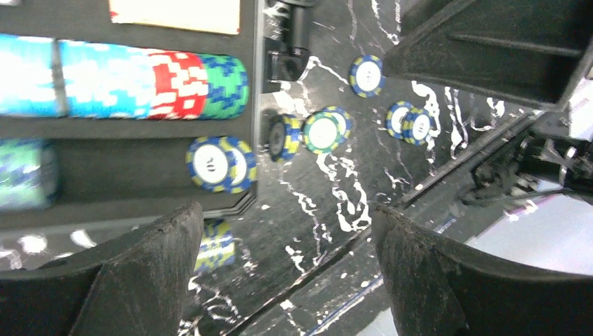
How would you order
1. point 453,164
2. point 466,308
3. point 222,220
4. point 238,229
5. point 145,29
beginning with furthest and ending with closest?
1. point 453,164
2. point 238,229
3. point 222,220
4. point 145,29
5. point 466,308

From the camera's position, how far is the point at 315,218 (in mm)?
314

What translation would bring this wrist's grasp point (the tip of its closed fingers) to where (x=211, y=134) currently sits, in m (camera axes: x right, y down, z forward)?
(-0.050, -0.041, 0.050)

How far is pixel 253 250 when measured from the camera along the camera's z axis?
0.966ft

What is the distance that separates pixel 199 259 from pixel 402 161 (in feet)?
0.787

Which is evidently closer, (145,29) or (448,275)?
(448,275)

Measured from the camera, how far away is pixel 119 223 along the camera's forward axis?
189mm

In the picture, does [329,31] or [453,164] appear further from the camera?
[453,164]

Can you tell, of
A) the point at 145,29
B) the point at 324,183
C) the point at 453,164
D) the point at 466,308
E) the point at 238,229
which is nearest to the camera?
the point at 466,308

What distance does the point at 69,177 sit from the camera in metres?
0.190

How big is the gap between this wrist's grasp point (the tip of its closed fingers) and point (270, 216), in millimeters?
147

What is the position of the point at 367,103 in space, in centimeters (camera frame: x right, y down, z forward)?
(7.7, -6.7, 30.4)

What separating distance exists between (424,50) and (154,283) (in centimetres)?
15.0

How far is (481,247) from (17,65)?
54.6 cm

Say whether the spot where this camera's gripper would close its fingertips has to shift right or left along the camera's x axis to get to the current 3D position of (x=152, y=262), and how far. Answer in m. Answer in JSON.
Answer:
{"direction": "left", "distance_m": 0.041}

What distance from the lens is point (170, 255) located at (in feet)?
0.350

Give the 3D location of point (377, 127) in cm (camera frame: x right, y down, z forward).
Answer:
(9.1, -4.5, 31.7)

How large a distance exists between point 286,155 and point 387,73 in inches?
4.21

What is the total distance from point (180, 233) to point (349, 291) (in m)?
0.304

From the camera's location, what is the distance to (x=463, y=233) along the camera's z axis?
0.426 metres

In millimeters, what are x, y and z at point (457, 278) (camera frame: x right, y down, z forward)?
(40, 26, 71)

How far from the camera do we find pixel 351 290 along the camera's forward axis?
1.214ft

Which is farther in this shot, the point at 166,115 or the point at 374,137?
the point at 374,137

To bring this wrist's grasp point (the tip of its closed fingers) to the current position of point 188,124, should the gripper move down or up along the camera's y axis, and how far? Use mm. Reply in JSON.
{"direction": "up", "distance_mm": 47}

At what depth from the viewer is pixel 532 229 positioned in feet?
1.642

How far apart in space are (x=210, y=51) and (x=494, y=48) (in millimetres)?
150

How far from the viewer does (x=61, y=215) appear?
0.575 ft
